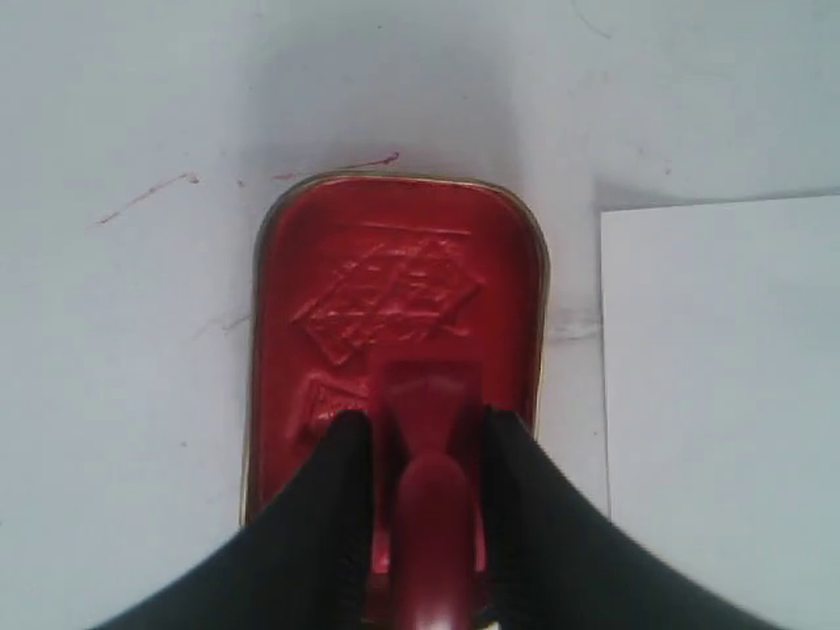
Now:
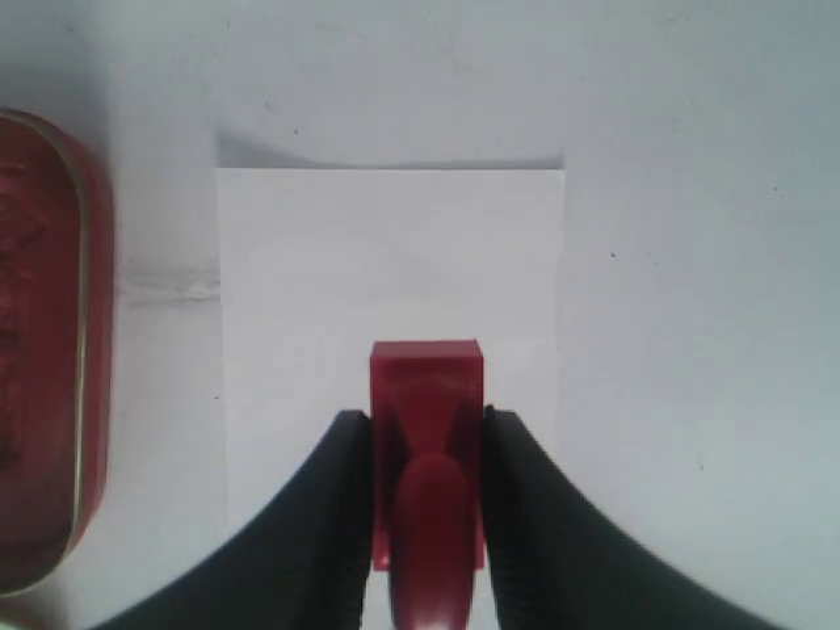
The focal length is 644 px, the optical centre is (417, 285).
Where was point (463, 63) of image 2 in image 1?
[831, 94]
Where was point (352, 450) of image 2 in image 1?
on the gripper
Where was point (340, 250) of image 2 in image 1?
[713, 282]
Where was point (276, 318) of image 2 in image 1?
[651, 352]
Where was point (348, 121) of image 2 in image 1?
[719, 158]
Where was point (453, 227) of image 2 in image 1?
[827, 254]
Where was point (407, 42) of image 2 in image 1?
[775, 78]
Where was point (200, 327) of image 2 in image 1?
[578, 364]
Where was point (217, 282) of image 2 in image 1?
[595, 321]
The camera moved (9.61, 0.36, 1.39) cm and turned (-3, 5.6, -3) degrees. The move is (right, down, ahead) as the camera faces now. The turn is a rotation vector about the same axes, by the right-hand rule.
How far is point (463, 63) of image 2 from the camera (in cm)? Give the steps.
Match in image 1: (831, 94)
Lens distortion: small
With the camera's turn undone = (831, 94) rotated by (3, -5.6, 3) degrees = (762, 88)
Parallax in x = 762 - 463 = 299 px
Pixels from centre = 762 - 417 = 345 px
Depth = (focal length * move right - pixels from centre * move ahead) / parallax = (644 * 9.61 - 345 * 1.39) / 299 = (6188.84 - 479.55) / 299 = 5709.29 / 299 = 19.1 cm
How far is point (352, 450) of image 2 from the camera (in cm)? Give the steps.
Match in image 1: it moves with the camera, so can't triangulate
Depth ~ 9.8 cm
